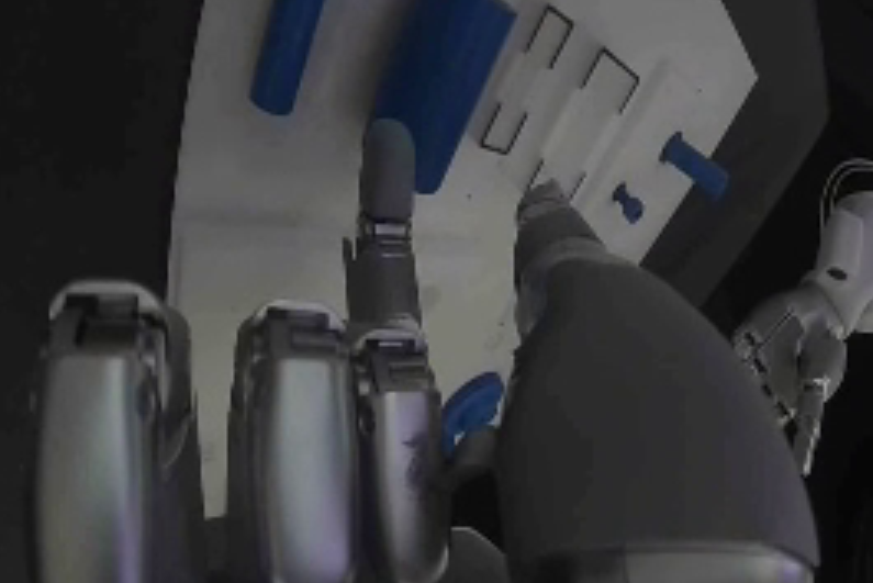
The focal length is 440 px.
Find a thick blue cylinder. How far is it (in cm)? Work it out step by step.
Location: (452, 41)
Edges: (389, 59), (478, 93)
Apparent size = √((478 - 389)² + (93 - 59)²) = 95 px
True size ≈ 3.0 cm
Distance from the camera = focal length · true size / apparent size = 440 · 3.0 / 95 = 13.9 cm
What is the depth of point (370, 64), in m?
0.148
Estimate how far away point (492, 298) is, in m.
0.285
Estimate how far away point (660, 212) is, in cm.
35.1
